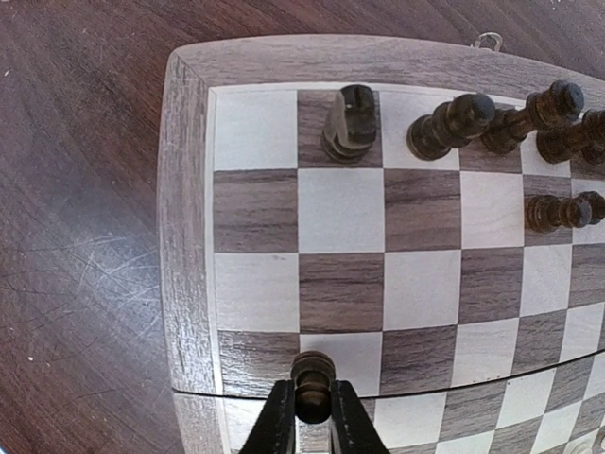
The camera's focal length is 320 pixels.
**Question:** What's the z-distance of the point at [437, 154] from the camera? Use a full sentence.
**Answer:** The scene depth at the point at [437, 154] is 105 mm.

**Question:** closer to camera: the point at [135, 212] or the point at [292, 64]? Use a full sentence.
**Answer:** The point at [135, 212] and the point at [292, 64] differ in depth, and the closer of them is the point at [292, 64].

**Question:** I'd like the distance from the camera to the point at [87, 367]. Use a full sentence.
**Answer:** The image puts the point at [87, 367] at a depth of 141 mm.

